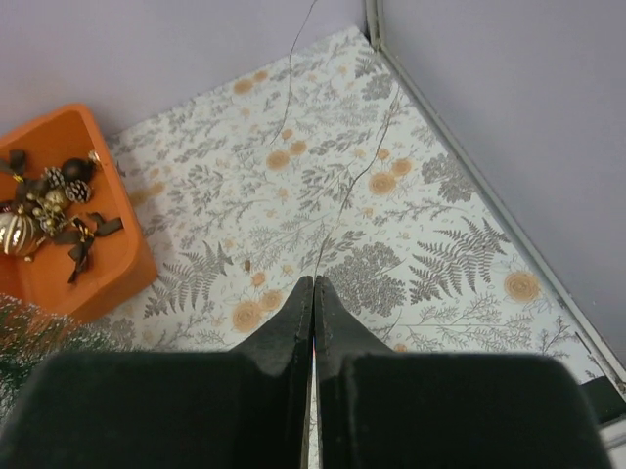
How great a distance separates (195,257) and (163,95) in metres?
0.35

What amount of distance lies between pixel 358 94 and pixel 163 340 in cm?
51.0

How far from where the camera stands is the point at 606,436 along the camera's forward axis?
1.308 feet

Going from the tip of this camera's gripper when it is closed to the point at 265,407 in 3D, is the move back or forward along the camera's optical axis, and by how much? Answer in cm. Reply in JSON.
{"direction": "back", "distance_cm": 10.4}

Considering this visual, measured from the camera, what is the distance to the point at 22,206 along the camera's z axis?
64.2cm

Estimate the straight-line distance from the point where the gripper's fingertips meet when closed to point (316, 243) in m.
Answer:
0.41

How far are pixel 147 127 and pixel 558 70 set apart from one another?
26.94 inches

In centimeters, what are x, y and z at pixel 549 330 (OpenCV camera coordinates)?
(27.6, 11.0, 45.1)

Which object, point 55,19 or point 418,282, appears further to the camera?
point 55,19

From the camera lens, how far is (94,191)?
0.69 meters

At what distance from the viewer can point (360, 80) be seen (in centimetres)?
68.1

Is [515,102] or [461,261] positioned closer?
[515,102]

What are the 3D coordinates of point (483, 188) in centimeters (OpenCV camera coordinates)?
(24.4, -7.4, 55.7)

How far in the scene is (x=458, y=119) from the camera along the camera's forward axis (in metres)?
0.59

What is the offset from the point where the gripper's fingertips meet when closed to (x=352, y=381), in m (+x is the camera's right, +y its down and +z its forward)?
(0.005, -0.006, -0.115)

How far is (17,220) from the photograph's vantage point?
0.62 meters

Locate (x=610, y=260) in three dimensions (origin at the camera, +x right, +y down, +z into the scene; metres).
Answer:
(0.315, 0.023, 0.406)

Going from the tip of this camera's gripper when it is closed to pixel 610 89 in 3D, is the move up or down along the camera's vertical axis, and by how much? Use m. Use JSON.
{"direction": "up", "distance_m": 0.146}

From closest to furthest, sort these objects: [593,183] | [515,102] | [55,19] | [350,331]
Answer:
[350,331], [593,183], [515,102], [55,19]

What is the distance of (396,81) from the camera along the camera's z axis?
0.68 metres

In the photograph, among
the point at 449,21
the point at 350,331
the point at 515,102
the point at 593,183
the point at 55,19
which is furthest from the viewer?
the point at 55,19

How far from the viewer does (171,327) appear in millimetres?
555

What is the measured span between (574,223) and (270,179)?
16.86 inches

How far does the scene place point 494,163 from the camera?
0.55m

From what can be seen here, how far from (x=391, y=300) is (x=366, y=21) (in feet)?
1.84

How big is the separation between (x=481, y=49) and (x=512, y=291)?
303 millimetres

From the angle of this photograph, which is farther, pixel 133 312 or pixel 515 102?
pixel 133 312
